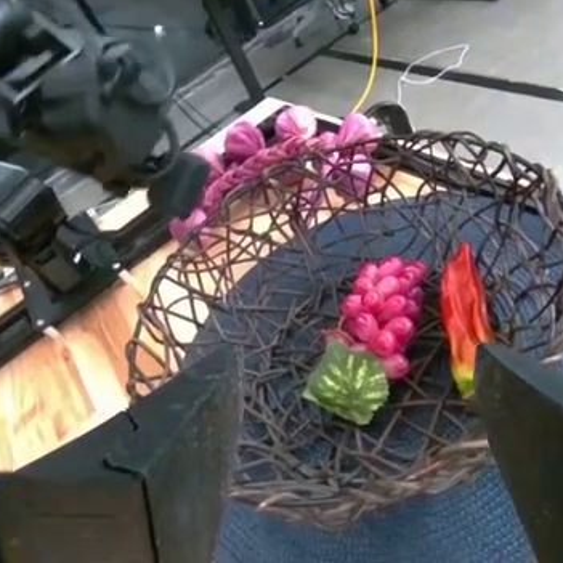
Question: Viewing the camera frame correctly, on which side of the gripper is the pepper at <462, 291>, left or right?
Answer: Right.

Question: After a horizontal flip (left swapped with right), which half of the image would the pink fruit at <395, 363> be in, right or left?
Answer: Left.

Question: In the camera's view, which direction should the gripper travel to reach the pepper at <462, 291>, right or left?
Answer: Right.

